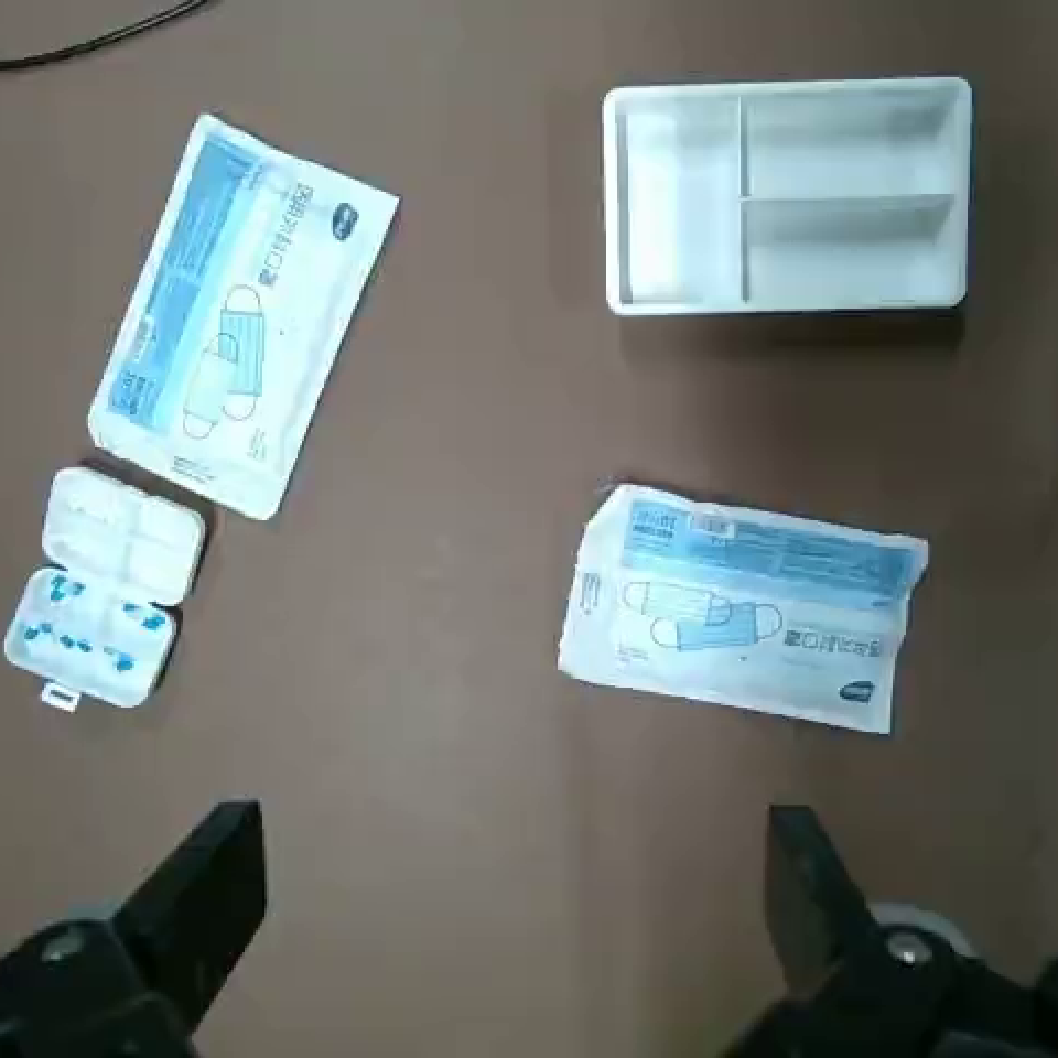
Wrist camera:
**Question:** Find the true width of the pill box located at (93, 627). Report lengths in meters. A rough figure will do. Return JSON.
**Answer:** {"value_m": 0.11}

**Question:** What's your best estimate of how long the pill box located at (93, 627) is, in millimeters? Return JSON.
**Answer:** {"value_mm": 173}

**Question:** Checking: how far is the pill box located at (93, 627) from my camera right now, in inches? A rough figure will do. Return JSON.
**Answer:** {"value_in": 24}

